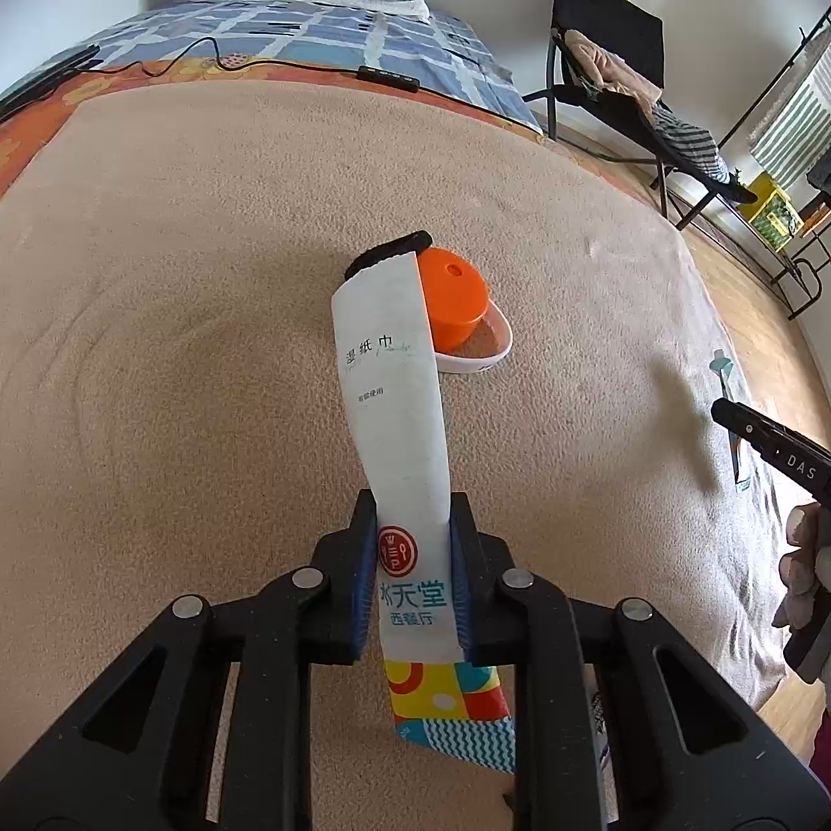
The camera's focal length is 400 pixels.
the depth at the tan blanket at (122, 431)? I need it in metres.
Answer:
That's 0.12 m.
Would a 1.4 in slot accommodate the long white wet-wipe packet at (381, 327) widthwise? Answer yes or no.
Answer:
Yes.
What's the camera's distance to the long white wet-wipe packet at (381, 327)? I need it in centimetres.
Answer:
About 12 cm from the camera.
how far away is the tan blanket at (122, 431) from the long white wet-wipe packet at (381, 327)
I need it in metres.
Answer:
It's about 0.10 m.
